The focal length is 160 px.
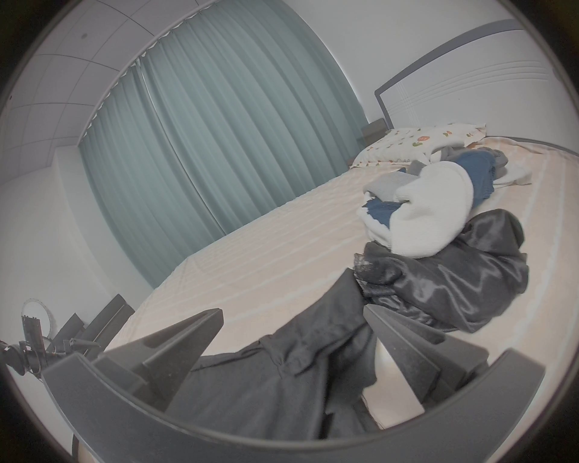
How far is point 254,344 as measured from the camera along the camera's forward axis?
191mm

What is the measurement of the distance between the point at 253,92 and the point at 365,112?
99.0 cm

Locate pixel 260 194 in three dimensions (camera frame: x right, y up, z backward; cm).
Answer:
(-25.7, 33.9, -137.8)

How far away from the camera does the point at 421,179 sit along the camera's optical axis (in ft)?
0.635

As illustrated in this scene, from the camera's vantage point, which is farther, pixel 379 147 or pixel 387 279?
pixel 379 147

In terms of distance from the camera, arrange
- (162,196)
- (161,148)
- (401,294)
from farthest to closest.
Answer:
(162,196) > (161,148) > (401,294)

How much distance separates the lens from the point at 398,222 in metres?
0.176

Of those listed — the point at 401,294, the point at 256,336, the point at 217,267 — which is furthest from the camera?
the point at 217,267

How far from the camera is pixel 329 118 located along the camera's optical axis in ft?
3.842

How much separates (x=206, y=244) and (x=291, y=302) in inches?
61.47

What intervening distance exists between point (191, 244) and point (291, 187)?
4.035 ft

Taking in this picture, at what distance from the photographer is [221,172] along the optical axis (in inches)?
50.81

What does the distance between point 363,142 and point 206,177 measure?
1486 mm

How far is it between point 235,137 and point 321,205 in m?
1.080

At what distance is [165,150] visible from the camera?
3.845 ft

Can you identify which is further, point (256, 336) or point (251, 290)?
point (251, 290)

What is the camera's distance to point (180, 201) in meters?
1.366

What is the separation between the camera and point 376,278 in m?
0.157

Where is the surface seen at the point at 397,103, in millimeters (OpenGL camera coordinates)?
(685, 812, -682)

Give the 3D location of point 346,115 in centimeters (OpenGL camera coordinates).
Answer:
(52.5, 104.9, -116.5)

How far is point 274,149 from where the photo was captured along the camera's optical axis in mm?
1237

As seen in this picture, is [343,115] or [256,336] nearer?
[256,336]

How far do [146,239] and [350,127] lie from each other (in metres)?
2.576
